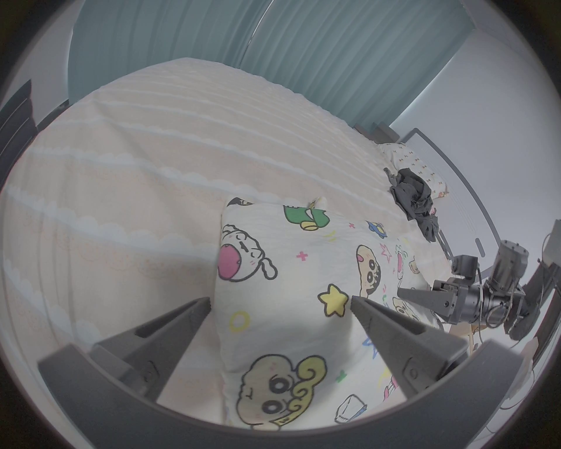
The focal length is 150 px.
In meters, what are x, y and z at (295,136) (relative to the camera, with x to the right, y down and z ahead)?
(0.037, -0.204, 0.319)

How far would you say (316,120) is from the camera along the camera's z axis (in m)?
0.52

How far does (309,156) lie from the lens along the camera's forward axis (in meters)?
0.29

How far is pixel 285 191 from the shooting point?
193mm

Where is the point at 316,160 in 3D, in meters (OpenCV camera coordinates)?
(0.075, -0.131, 0.292)

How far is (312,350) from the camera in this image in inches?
2.50

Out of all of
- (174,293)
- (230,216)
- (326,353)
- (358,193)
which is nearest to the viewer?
(326,353)

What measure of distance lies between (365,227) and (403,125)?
1968mm

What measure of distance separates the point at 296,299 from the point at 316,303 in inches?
0.52

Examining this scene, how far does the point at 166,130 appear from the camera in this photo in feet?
0.51

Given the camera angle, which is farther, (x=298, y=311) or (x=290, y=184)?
(x=290, y=184)

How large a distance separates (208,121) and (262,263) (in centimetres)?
24.8

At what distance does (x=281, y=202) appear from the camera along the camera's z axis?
178mm

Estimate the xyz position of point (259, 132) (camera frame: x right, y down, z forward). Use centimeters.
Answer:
(-3.7, -16.9, 25.1)

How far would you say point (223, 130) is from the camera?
0.21 metres

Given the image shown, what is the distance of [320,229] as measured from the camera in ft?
0.42

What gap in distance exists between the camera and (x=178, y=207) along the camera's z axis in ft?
0.38

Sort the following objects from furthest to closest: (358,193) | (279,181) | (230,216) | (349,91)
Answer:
(349,91) → (358,193) → (279,181) → (230,216)

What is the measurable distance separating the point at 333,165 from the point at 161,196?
13.12 inches

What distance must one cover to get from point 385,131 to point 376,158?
1080mm

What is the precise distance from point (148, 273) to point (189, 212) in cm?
5.9

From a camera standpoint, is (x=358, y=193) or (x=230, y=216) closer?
(x=230, y=216)

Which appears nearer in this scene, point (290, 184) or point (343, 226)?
point (343, 226)
